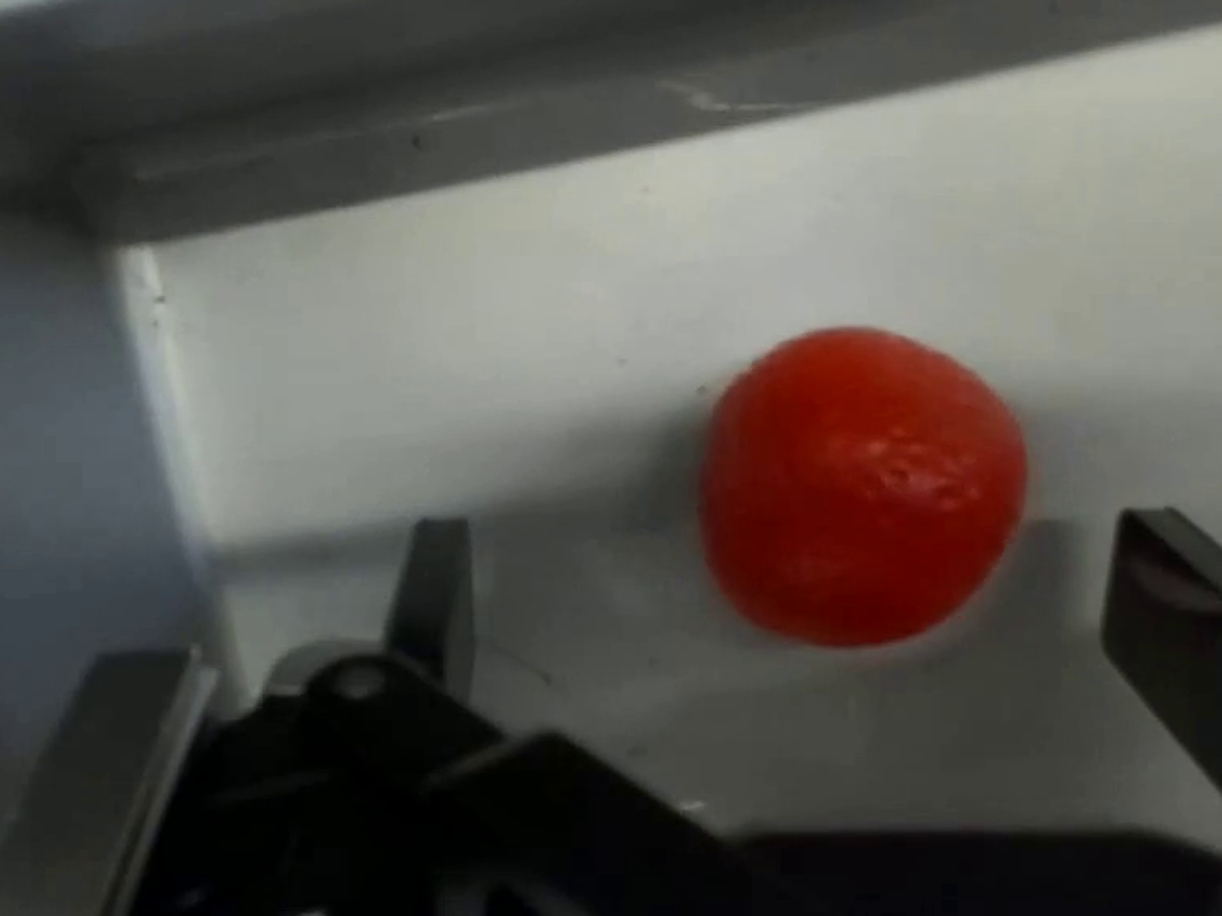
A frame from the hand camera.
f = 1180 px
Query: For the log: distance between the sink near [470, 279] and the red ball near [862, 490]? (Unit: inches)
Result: Around 2.6 inches.
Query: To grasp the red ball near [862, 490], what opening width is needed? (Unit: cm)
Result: Probably around 4.5 centimeters.
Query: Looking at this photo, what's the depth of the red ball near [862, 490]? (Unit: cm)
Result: The depth is 15.6 centimeters.
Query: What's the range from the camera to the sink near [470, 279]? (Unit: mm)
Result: Roughly 179 millimeters.
